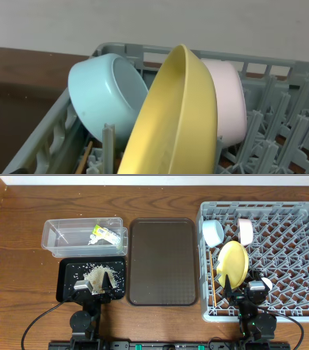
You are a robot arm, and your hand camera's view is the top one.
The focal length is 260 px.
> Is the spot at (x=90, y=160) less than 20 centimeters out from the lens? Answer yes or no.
no
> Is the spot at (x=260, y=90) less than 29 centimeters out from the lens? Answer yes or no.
no
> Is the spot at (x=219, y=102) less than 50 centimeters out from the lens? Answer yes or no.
yes
